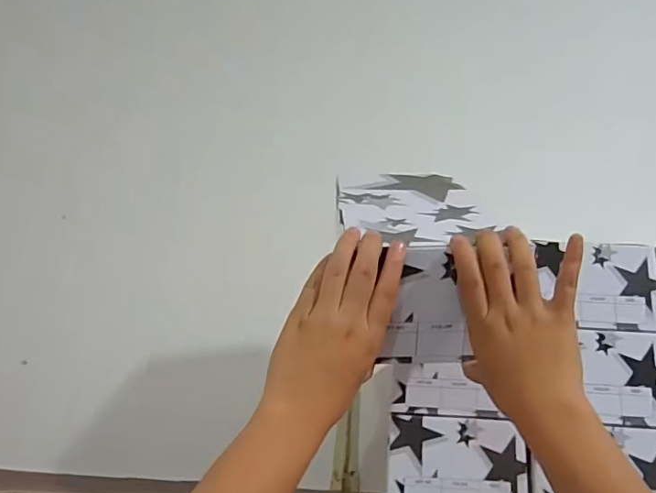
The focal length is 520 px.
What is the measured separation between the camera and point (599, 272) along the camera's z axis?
562 millimetres

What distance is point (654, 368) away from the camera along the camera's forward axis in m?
0.523

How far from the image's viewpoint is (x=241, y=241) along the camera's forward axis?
1359mm

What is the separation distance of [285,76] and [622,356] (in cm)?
121.1

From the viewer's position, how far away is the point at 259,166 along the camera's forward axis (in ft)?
4.518

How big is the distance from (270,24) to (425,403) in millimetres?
1255

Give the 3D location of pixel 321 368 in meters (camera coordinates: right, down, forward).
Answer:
(-0.004, 0.082, 0.343)

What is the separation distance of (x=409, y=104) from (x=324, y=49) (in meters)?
0.310

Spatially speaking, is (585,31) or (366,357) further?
(585,31)

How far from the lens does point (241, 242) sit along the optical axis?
4.462ft

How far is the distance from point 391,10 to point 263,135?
1.916ft

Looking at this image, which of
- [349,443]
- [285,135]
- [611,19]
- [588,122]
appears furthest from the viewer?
[588,122]

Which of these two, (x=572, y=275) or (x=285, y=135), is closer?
(x=572, y=275)

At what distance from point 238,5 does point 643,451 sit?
1390 mm

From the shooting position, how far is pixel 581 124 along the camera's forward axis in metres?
1.795

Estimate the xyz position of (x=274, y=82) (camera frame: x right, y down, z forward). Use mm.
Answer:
(-145, -451, 1481)

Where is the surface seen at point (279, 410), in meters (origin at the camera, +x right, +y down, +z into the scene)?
(-0.030, 0.103, 0.324)

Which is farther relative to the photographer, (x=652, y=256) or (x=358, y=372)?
(x=652, y=256)

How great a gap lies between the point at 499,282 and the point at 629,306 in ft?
0.938

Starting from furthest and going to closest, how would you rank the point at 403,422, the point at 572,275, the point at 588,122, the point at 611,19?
the point at 588,122, the point at 611,19, the point at 403,422, the point at 572,275

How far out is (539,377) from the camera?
323 mm

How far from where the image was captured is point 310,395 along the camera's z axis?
0.336m

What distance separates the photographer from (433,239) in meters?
0.396
